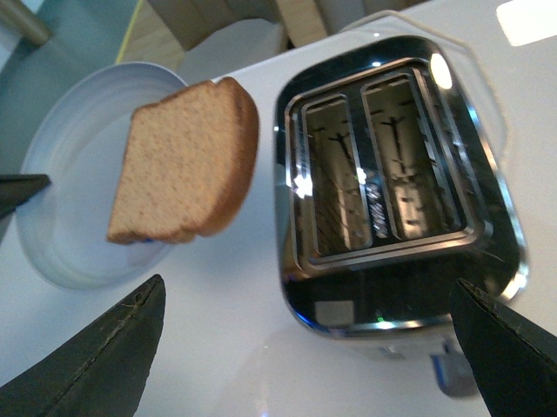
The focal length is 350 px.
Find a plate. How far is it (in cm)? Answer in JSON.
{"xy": [64, 169], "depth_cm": 34.1}
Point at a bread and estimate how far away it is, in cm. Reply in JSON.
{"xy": [187, 160], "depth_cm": 23.5}
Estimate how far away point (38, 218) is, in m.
0.316
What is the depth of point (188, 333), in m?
0.473
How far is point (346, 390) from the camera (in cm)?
36.5
